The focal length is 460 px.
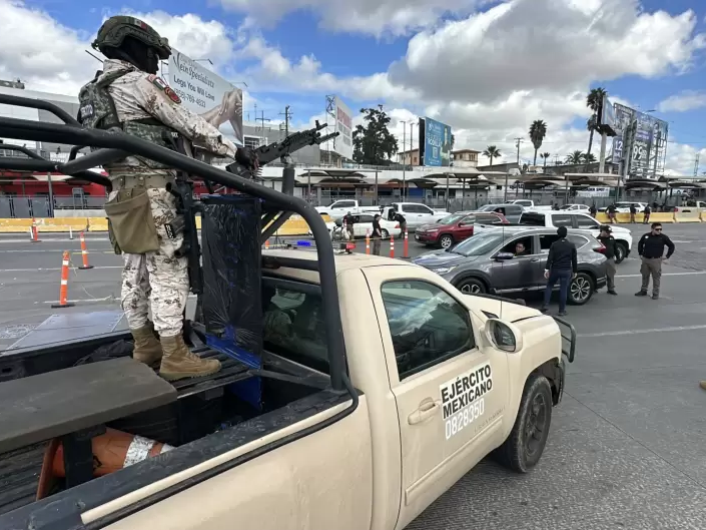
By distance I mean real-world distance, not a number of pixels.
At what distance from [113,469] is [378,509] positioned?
3.69ft

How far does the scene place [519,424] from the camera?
10.3 feet

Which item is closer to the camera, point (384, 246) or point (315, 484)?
point (315, 484)

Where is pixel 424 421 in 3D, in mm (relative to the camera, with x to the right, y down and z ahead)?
(345, 757, 2204)

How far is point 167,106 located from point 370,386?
169cm

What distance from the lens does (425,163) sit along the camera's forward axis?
166 ft

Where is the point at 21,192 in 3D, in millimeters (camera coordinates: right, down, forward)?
(-28087, -6118, 39037)

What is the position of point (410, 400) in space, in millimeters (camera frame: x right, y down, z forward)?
(269, 636, 2141)

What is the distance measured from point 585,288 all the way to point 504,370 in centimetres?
716

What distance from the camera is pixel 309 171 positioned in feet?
110

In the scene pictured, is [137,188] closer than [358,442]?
No

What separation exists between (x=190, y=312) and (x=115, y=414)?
6372 millimetres

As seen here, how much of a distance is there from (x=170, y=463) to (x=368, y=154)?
76761 mm

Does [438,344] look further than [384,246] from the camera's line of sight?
No

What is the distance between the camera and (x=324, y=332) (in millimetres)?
2229

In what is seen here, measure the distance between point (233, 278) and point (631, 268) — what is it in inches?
570

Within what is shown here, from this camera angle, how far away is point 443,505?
294cm

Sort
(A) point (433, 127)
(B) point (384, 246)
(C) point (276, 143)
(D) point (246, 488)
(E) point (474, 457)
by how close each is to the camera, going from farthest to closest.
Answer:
(A) point (433, 127) → (B) point (384, 246) → (C) point (276, 143) → (E) point (474, 457) → (D) point (246, 488)

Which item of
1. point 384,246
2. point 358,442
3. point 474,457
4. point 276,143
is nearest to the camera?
point 358,442

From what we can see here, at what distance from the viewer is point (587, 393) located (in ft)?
15.3

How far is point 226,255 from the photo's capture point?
7.66 feet

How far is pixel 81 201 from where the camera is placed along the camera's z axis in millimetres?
31917

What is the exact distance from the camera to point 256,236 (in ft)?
6.96
